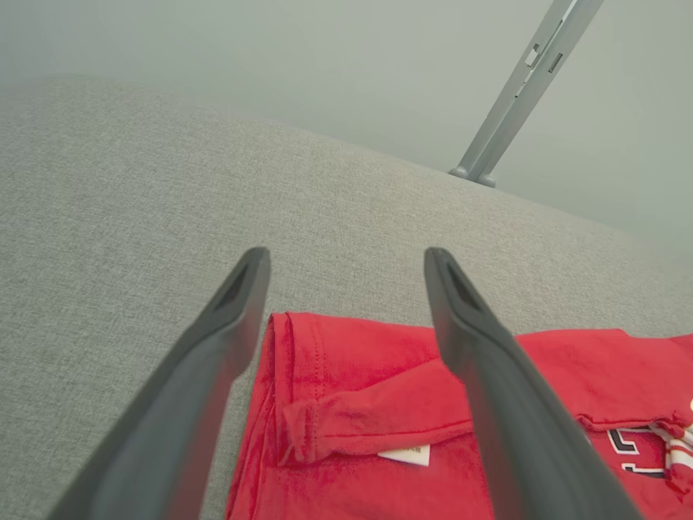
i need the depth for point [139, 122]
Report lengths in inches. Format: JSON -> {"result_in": 14}
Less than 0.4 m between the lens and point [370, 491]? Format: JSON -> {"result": true}
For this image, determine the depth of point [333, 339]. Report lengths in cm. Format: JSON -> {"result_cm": 22}
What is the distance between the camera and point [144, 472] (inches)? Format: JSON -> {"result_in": 2}
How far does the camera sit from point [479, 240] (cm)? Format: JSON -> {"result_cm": 37}
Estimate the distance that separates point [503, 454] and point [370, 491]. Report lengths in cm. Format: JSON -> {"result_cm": 15}
